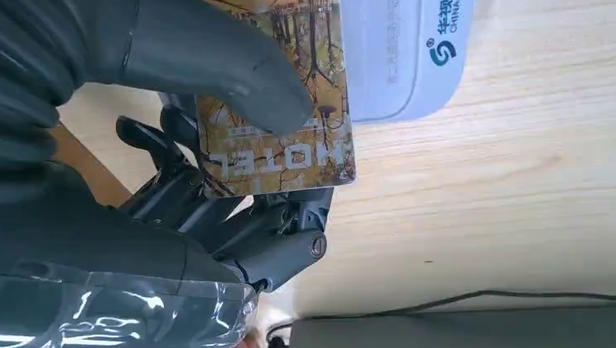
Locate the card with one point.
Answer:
(281, 159)

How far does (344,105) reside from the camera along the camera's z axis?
0.400ft

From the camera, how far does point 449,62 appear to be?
0.149 meters

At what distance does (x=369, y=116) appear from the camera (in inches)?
6.45

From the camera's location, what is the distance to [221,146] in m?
0.123

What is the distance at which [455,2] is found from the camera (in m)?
0.138

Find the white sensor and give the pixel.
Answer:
(399, 41)

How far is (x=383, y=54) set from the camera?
0.485 ft

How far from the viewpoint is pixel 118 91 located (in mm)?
195
